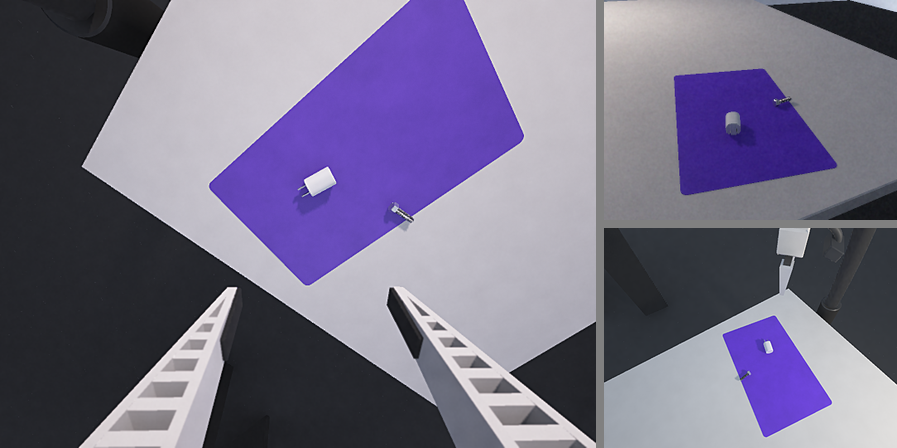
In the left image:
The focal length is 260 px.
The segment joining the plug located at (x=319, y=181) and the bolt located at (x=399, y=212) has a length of 14.6 cm.
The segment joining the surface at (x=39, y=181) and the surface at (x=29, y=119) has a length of 25.7 cm.
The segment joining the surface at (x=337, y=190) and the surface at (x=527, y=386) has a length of 221.0 cm.
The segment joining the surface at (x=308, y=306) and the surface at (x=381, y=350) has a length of 20.0 cm.
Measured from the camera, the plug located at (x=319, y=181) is 38.4 cm away.
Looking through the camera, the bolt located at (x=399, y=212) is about 42.0 cm away.
